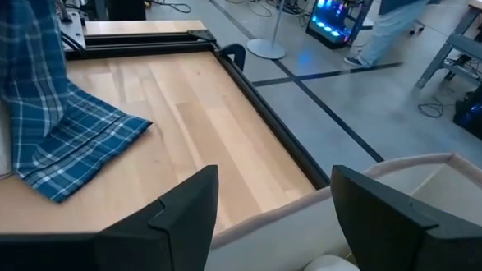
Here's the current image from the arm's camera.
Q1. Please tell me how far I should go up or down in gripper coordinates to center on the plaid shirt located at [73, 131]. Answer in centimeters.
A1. 8.4 centimeters down

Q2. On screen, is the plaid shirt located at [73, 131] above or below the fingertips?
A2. Above

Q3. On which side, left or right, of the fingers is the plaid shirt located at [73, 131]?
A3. Left

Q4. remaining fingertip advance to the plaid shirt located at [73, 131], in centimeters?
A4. About 28.6 centimeters

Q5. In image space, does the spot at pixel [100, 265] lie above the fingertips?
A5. No

